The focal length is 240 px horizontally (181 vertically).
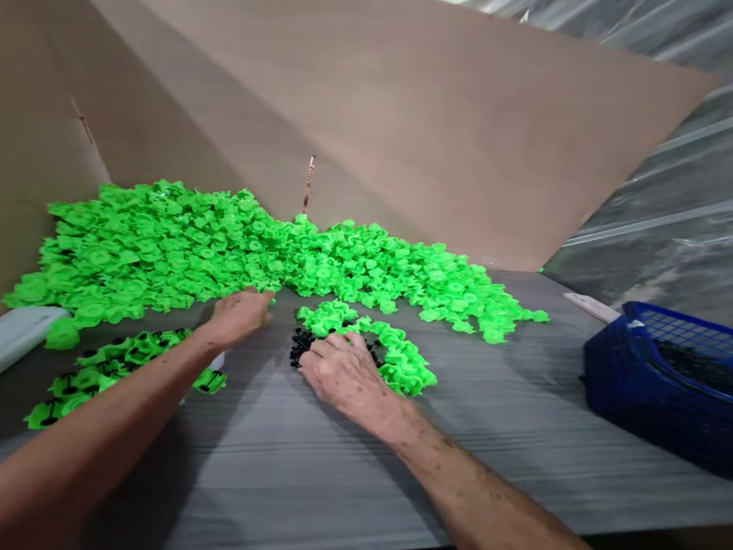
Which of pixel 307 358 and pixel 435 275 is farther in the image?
pixel 435 275

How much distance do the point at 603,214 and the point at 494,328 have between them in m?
0.65

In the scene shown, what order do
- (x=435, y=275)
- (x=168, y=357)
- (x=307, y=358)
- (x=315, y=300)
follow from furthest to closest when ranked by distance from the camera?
(x=435, y=275), (x=315, y=300), (x=307, y=358), (x=168, y=357)

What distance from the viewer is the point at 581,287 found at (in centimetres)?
94.4

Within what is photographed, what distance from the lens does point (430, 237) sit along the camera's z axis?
2.626ft

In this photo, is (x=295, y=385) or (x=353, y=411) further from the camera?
(x=295, y=385)

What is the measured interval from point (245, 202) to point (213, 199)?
0.07 meters

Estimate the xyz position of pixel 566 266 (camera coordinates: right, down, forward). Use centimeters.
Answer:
(63.4, -3.8, 97.9)

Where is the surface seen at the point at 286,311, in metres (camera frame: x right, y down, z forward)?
(-0.150, 0.091, 0.432)

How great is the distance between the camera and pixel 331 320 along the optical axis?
40.7 cm

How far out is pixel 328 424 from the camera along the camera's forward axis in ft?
0.91

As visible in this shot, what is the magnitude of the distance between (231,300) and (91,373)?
195 millimetres

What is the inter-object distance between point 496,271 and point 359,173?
56.7cm

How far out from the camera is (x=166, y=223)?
395 millimetres

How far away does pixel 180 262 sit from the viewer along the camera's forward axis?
1.271 feet

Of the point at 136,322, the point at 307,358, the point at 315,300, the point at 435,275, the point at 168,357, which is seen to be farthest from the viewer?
the point at 435,275

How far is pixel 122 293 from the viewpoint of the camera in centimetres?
30.8

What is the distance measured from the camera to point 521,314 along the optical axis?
635 mm

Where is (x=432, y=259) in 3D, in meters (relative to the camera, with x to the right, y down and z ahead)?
(0.139, -0.045, 0.587)

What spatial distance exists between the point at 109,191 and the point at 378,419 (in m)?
0.66

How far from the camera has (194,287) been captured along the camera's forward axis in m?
0.38

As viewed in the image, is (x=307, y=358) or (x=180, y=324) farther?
(x=180, y=324)

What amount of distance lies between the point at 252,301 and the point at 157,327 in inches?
6.84
